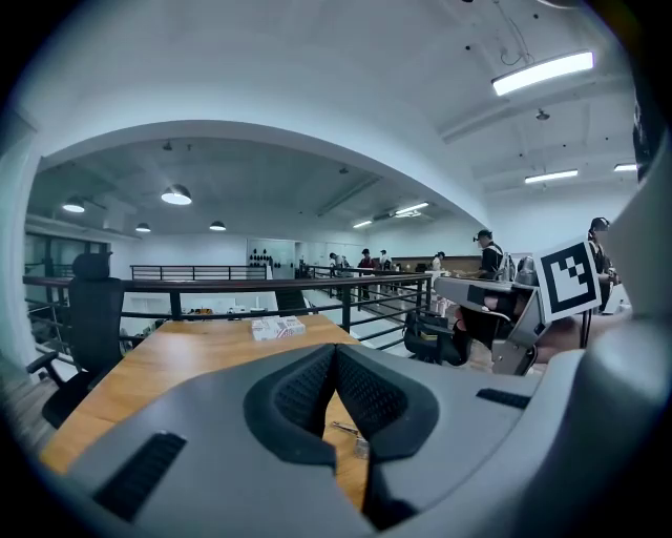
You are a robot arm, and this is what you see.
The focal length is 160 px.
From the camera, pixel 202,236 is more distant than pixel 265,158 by 222 centimetres.
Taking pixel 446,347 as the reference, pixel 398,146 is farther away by 76 centimetres.
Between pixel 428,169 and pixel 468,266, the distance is 495 centimetres.
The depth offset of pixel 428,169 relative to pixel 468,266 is -287 centimetres.
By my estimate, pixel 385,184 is 544 centimetres from the camera.
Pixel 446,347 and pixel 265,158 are 583 centimetres apart.
